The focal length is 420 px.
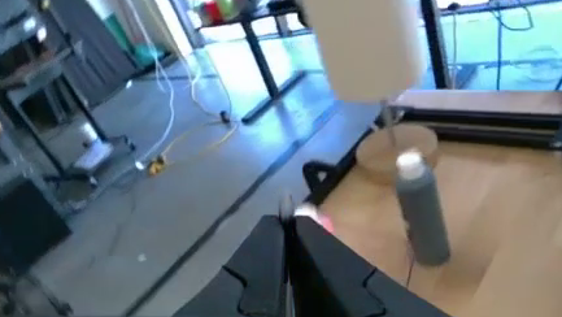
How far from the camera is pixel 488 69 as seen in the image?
93.99 inches

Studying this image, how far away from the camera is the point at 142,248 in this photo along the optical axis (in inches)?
90.13

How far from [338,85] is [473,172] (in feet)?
0.849

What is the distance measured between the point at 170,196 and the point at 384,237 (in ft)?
7.120

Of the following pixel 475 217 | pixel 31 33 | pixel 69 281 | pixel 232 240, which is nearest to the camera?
pixel 475 217

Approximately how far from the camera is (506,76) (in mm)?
2282

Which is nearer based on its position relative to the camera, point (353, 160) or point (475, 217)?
point (475, 217)

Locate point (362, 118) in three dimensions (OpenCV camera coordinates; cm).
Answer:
(49.6, -24.2, 264.1)

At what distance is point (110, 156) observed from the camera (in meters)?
3.481

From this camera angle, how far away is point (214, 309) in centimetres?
6.0

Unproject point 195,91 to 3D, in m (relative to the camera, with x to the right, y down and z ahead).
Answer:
(-0.855, -0.661, 4.121)

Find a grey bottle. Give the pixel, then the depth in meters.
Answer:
[422, 216], 0.532 meters

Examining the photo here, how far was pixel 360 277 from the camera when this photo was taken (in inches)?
2.87

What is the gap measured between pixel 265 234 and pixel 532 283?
1.757ft

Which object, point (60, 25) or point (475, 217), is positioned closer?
point (475, 217)

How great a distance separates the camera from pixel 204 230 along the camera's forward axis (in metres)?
2.235

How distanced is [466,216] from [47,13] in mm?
3125

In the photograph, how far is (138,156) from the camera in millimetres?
3335
